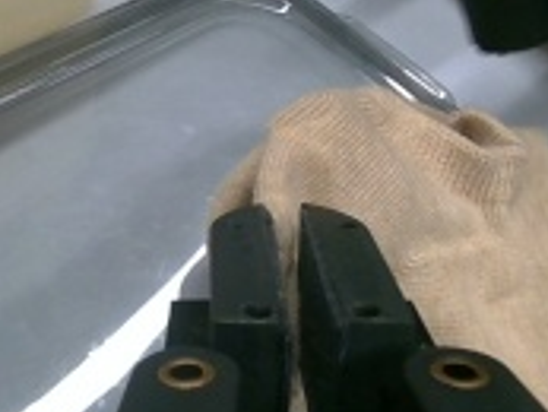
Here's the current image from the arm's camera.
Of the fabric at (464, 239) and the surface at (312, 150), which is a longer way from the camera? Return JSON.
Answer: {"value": "fabric at (464, 239)"}
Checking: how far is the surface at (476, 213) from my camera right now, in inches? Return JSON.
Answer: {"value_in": 5.3}
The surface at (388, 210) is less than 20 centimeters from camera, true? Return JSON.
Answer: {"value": true}
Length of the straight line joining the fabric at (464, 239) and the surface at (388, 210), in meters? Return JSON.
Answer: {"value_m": 0.023}
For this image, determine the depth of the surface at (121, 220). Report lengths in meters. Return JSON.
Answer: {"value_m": 0.150}
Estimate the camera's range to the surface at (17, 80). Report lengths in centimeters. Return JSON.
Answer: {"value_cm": 16.4}
